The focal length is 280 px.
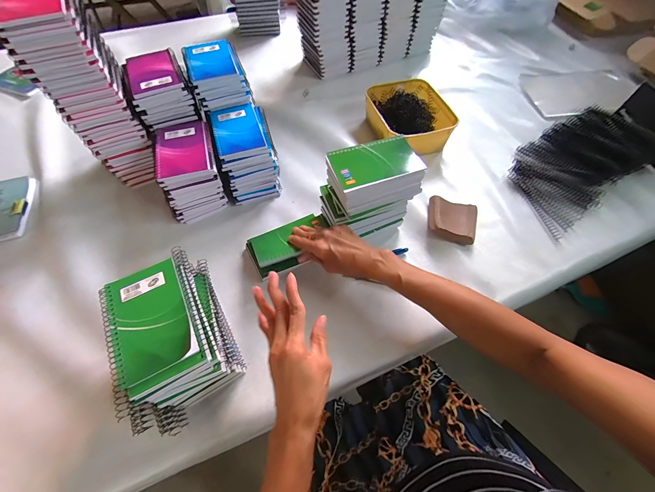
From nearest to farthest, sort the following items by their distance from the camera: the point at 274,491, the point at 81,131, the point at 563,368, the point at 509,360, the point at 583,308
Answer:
the point at 274,491
the point at 563,368
the point at 509,360
the point at 81,131
the point at 583,308

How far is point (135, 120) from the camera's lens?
498 mm

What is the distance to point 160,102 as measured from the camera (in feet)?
1.61

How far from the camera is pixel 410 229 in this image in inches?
20.59

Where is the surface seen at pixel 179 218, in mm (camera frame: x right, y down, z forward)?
(-275, -51, 520)

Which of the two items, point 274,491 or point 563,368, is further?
point 563,368

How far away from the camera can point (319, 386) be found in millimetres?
286

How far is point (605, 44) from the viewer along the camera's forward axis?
0.86 m

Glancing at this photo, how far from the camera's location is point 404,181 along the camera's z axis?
16.66 inches

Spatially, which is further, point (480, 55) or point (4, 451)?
point (480, 55)

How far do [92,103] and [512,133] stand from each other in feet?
2.83

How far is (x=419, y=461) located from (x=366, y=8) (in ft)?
3.20

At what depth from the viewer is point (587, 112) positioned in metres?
0.63

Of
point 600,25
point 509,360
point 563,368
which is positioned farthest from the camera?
point 600,25

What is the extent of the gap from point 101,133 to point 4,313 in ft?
1.06

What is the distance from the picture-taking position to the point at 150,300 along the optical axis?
33.1 centimetres

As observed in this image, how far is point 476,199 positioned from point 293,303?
448mm

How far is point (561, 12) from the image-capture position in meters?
0.93

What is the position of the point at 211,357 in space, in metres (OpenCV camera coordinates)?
(-0.127, 0.122, 0.308)

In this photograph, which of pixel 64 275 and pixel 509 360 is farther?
pixel 64 275

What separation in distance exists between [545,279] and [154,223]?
715 millimetres

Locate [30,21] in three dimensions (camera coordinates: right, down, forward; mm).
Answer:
(-381, -288, 360)

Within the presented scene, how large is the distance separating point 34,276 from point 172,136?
0.32 meters
